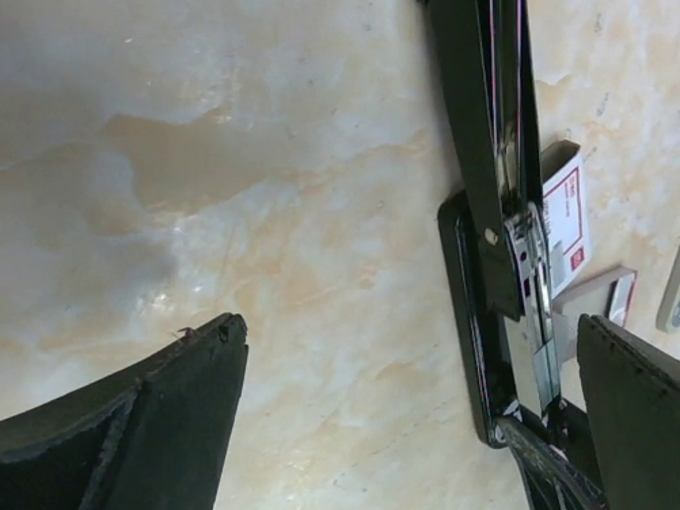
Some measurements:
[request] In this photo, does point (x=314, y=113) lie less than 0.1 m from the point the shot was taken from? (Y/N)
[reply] N.
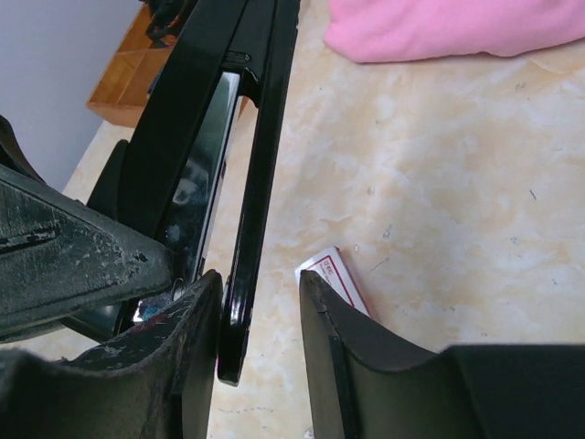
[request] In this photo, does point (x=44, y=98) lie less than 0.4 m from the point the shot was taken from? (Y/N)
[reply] N.
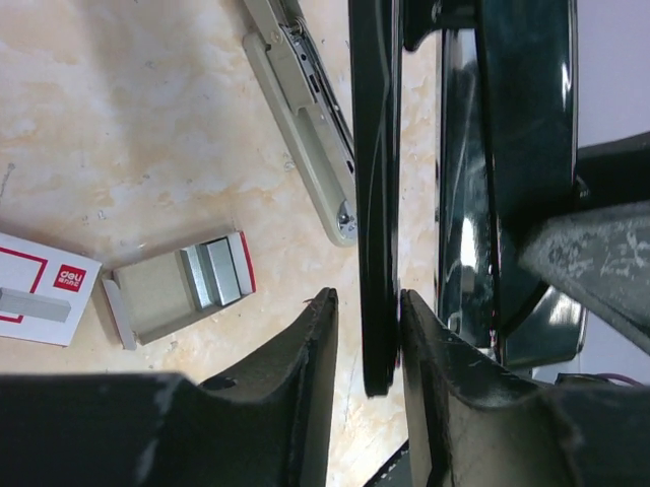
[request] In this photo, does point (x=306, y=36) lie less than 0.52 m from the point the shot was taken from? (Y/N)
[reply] Y.
